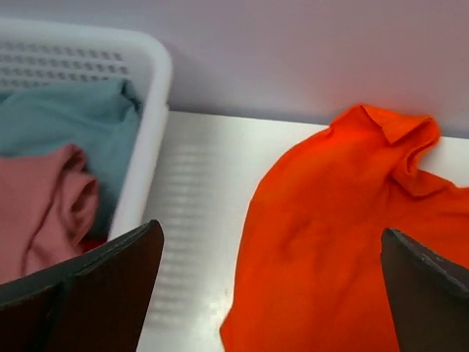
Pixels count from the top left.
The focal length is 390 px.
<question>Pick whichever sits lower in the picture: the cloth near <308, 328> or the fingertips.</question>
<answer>the cloth near <308, 328></answer>
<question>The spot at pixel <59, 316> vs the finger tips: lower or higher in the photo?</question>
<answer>lower</answer>
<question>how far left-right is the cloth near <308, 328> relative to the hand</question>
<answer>2.4 centimeters right</answer>
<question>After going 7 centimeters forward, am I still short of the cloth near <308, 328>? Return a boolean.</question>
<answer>false</answer>
